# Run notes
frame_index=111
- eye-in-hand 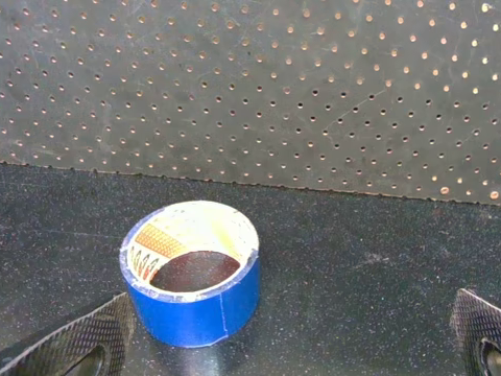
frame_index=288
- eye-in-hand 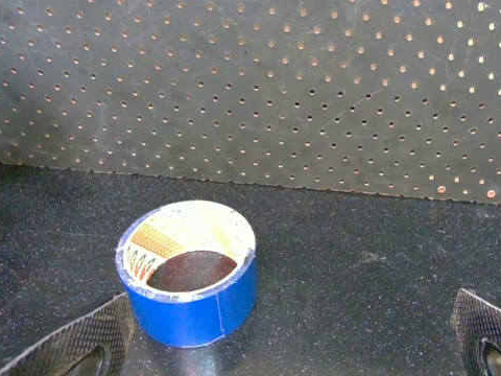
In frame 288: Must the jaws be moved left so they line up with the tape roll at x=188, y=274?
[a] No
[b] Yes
b
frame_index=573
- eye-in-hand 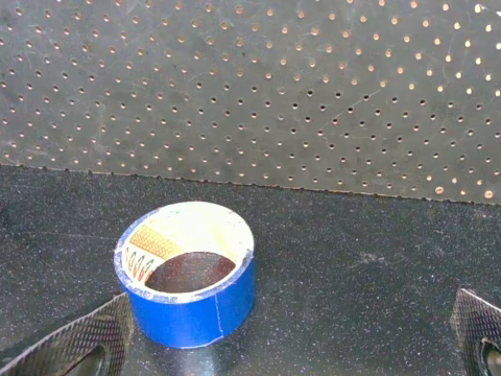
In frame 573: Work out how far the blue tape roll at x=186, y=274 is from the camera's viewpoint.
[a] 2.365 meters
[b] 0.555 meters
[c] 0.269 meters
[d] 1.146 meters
c
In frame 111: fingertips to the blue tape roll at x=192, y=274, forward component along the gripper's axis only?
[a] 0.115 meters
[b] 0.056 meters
a
